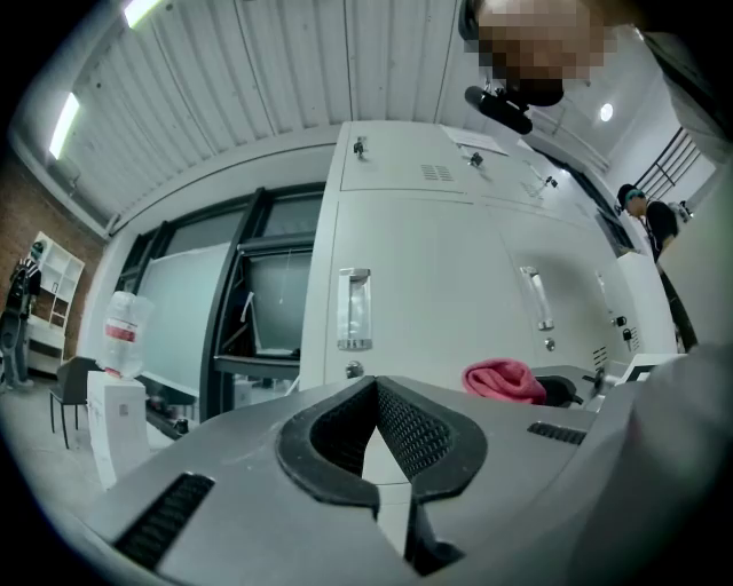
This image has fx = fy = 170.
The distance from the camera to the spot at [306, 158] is 1.230 m.
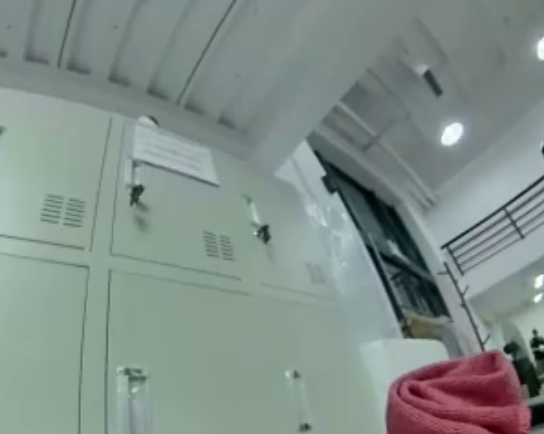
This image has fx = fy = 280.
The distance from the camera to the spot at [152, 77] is 1.528 m.
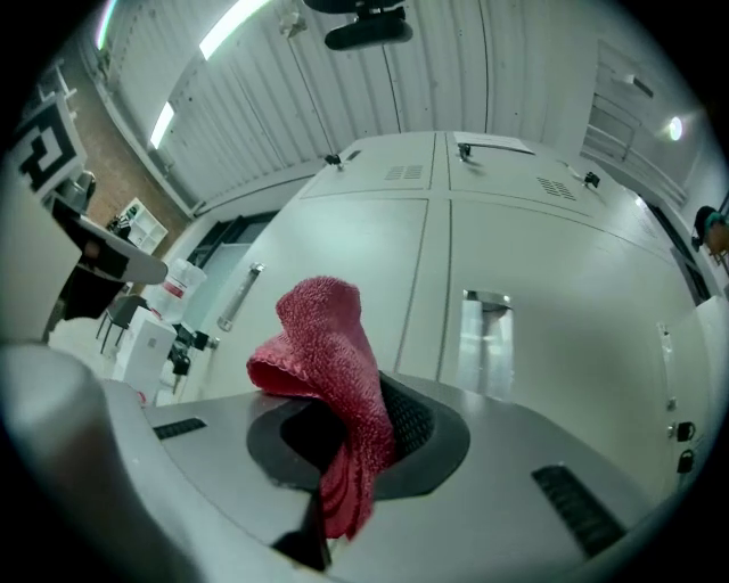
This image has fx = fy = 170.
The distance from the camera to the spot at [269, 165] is 1.816 m.
